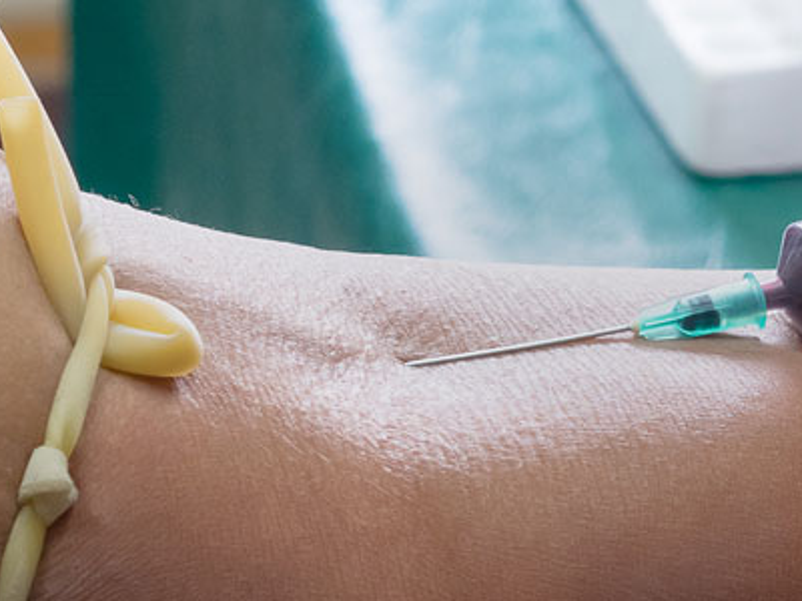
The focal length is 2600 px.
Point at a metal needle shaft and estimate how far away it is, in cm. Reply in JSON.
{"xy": [518, 347], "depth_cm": 31.8}
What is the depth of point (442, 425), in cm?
29.6
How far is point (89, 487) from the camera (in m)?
0.273
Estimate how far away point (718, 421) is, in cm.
30.3
